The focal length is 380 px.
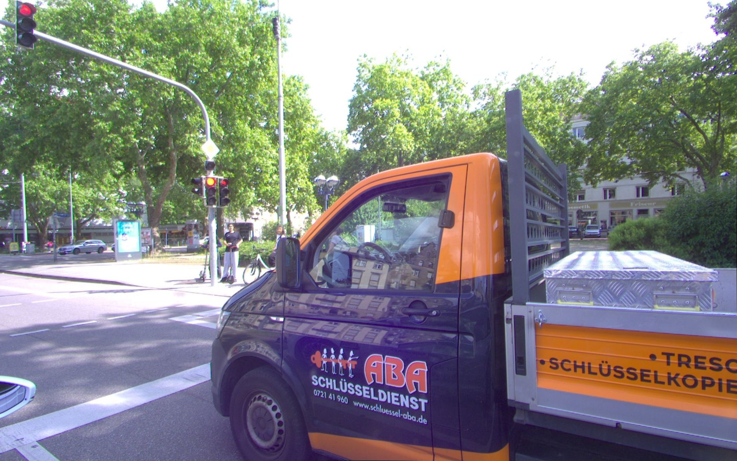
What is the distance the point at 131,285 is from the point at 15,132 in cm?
1907

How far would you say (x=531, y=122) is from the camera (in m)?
1.54

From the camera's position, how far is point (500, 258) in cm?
168

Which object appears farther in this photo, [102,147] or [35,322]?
[102,147]

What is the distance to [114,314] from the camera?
753cm

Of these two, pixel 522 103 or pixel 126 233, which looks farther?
pixel 126 233

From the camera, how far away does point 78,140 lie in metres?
21.8

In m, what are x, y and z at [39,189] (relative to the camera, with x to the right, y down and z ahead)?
(-40.06, -5.59, 45.79)

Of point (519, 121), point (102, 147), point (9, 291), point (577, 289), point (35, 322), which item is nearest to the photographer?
point (519, 121)

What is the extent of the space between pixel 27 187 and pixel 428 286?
2234 inches

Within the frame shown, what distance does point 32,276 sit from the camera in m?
16.8

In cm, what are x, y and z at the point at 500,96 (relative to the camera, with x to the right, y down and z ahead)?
(49, -51, 141)

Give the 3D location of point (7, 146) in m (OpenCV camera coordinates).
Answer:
(-22.70, -5.49, 23.63)

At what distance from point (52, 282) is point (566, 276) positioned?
56.6 feet

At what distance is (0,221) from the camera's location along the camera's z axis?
5994cm

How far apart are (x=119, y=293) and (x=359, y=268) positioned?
414 inches

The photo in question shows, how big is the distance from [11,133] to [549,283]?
31517 mm

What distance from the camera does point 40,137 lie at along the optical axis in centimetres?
2346

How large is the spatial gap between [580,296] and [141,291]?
1128 cm

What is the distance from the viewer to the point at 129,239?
22493 mm

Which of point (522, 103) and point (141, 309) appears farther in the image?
point (141, 309)

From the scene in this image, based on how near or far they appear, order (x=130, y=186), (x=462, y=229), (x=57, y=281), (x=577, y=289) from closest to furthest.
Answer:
(x=462, y=229) < (x=577, y=289) < (x=57, y=281) < (x=130, y=186)

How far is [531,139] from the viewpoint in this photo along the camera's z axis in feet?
5.06
